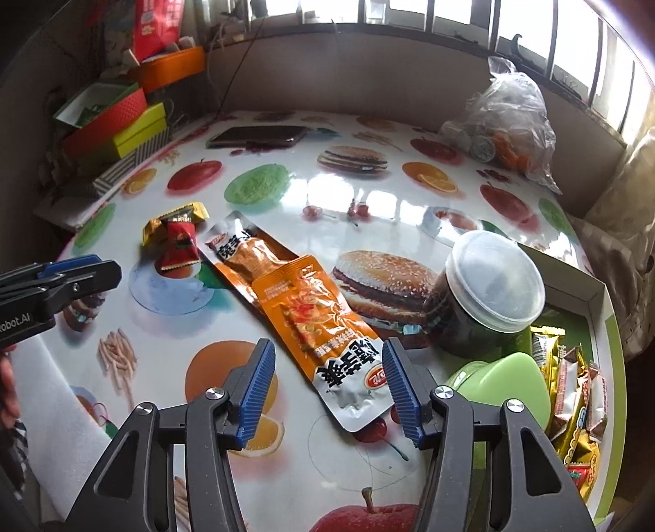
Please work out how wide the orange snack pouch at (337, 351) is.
approx. 51 mm

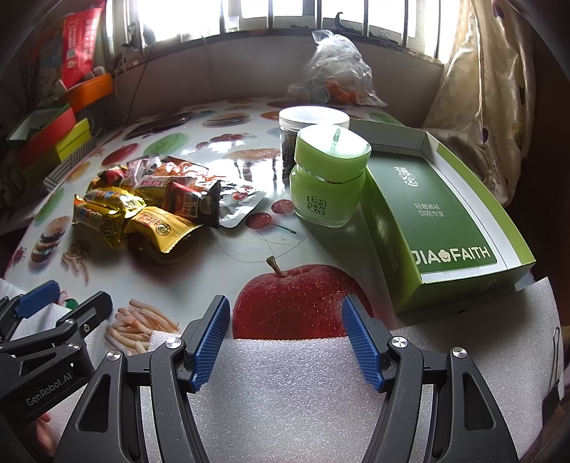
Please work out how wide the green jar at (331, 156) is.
approx. 50 mm

